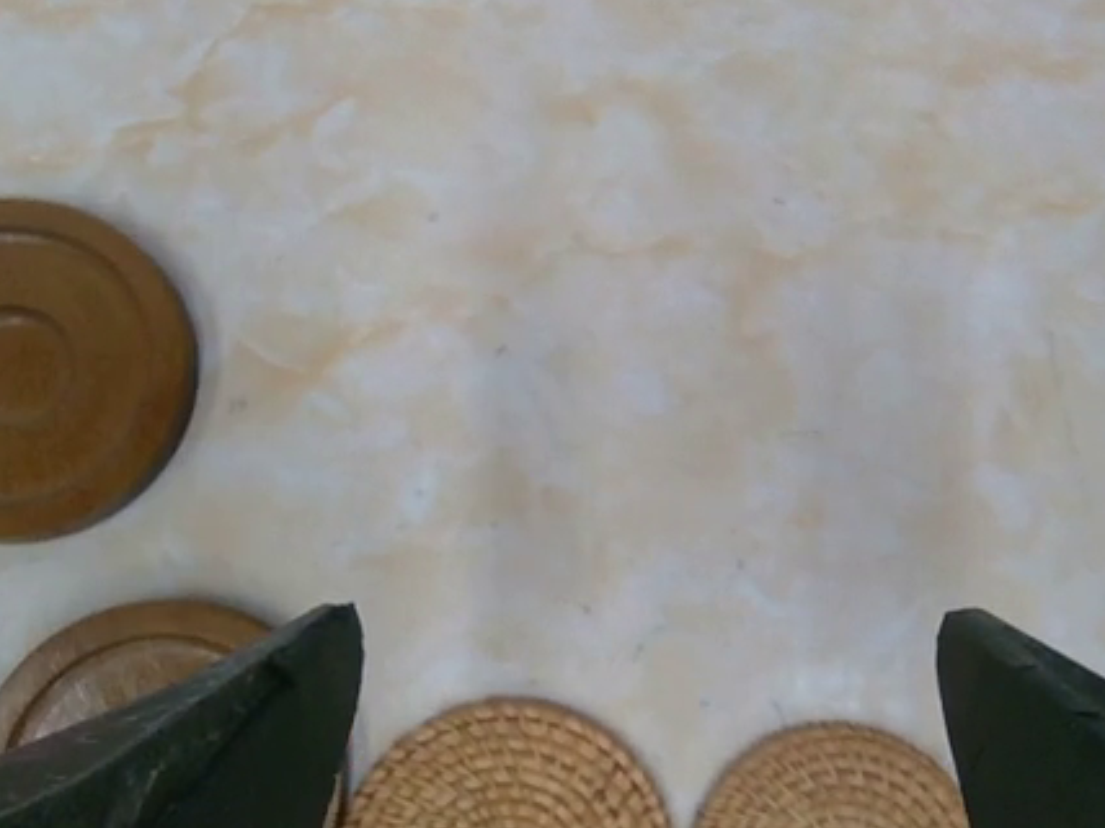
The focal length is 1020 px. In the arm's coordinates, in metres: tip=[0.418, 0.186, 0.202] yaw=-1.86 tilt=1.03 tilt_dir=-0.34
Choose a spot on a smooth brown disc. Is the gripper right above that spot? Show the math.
Smooth brown disc: at (21, 344)
Spot straight below the gripper: (610, 630)
Error right in the image ≈ -0.187 m
Error up in the image ≈ 0.088 m
Image right, in the arm's axes = (cos(yaw), sin(yaw)) = (cos(-1.86), sin(-1.86)) = (-0.285, -0.958)
Image up, in the arm's axes = (-sin(yaw), cos(yaw)) = (0.958, -0.285)
Move = error right × image right + error up × image up = -0.187 × (-0.285, -0.958) + 0.088 × (0.958, -0.285) = (0.138, 0.154) m
New position = tip + move = (0.418, 0.186) + (0.138, 0.154) = (0.556, 0.340) m
Length of the move = √(0.138² + 0.154²) = 0.207 m
Lined up (within 0.02 m)? 0.207 ≥ 0.02, so no
